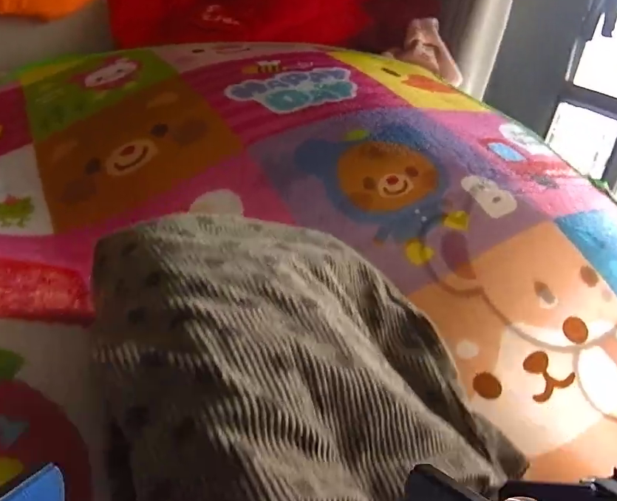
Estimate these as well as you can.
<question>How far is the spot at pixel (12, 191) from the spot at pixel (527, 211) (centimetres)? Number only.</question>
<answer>43.8</answer>
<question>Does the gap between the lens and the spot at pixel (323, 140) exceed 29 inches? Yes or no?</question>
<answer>No.</answer>
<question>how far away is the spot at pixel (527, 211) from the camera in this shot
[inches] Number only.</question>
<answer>15.7</answer>
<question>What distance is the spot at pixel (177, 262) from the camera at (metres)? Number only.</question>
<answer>0.205</answer>
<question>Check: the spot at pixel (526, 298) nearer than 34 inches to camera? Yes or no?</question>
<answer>Yes.</answer>
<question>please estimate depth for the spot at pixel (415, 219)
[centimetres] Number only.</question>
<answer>40.2</answer>
